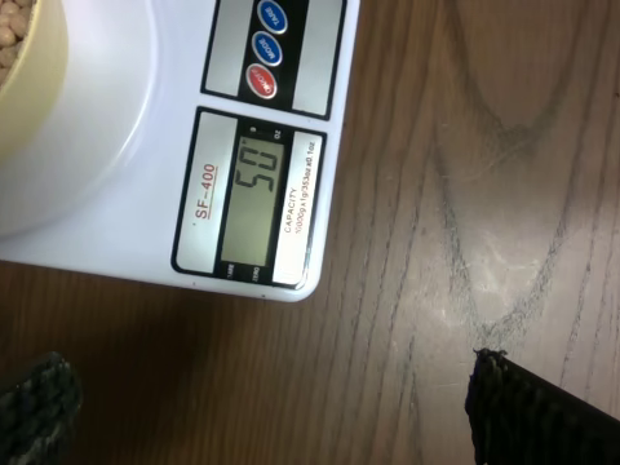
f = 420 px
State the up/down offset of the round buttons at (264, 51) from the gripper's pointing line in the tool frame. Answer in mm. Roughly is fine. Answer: up 63
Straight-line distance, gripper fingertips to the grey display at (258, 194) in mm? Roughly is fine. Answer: 94
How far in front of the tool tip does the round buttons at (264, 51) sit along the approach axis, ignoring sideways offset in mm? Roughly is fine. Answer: 124
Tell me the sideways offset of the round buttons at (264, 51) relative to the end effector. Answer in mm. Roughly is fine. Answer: left 5
